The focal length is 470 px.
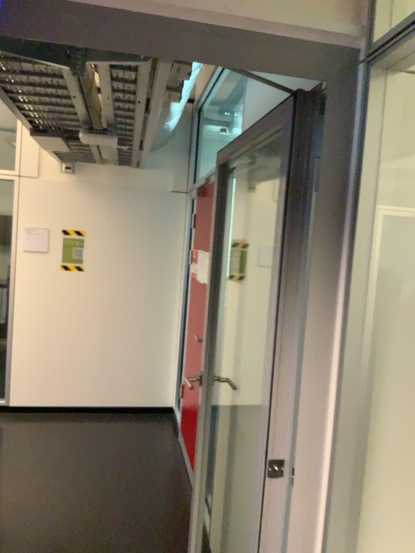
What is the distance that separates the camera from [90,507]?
2.83 meters

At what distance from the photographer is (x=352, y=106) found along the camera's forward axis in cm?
116

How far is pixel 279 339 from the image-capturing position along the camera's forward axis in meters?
1.28

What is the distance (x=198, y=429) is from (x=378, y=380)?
130 cm

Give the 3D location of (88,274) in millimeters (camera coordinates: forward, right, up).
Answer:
(4293, -1089, -36)

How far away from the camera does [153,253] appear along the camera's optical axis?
172 inches

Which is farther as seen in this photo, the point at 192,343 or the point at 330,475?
the point at 192,343

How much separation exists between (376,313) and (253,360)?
2.69ft

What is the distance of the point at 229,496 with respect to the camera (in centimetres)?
221

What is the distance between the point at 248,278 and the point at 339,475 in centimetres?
104

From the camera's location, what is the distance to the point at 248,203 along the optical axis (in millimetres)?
2182

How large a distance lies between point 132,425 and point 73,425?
0.50m

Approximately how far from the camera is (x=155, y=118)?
2.44m

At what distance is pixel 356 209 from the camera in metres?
1.15

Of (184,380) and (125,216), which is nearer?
(184,380)

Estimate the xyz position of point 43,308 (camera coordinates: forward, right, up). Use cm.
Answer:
(423, -149, -35)

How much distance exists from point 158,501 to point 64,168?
2849 mm

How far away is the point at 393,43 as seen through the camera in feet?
3.46

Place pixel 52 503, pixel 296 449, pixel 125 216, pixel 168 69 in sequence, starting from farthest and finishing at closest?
pixel 125 216 → pixel 52 503 → pixel 168 69 → pixel 296 449

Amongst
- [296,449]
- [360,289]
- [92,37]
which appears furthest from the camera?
[296,449]

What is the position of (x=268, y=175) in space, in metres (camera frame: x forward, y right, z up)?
(2.08, 0.27, 0.43)

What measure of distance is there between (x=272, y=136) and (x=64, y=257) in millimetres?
3170
